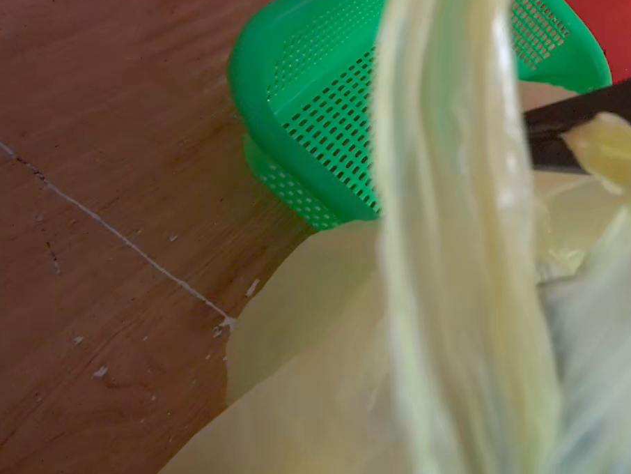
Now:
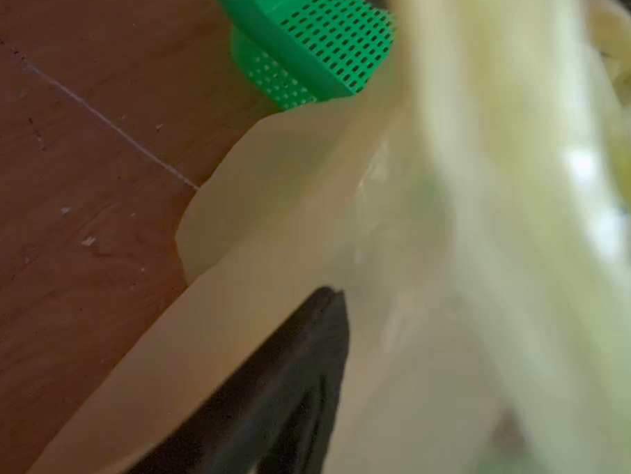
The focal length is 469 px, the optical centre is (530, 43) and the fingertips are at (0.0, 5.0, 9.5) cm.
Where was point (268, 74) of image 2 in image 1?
[281, 181]
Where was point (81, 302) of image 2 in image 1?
[91, 441]
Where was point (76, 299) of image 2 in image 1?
[87, 438]
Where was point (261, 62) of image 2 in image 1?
[274, 170]
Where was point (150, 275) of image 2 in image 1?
[161, 404]
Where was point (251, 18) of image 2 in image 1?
[265, 129]
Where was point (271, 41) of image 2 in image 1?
[282, 152]
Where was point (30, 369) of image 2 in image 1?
out of view
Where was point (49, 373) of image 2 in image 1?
out of view
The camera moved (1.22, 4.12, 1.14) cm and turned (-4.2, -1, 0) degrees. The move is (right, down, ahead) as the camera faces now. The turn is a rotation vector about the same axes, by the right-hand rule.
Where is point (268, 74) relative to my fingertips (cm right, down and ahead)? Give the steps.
In image 1: (281, 181)
Lens distortion: small, but non-square pixels can throw off triangulation
Depth ≈ 29.5 cm
Right of the camera ≈ -16.5 cm
Down from the camera ≈ 1.8 cm
Offset = (right, down, depth) - fingertips = (-16.5, 1.8, 29.5) - (0.0, 5.0, 9.5) = (-16.5, -3.2, 20.0) cm
Between the fingers? no
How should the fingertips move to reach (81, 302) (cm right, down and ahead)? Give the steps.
In image 1: (91, 441)
Lens distortion: small, but non-square pixels can throw off triangulation
Depth ≈ 21.7 cm
Right of the camera ≈ -20.9 cm
Down from the camera ≈ 11.2 cm
Offset = (right, down, depth) - fingertips = (-20.9, 11.2, 21.7) - (0.0, 5.0, 9.5) = (-20.9, 6.2, 12.2) cm
Between the fingers? no
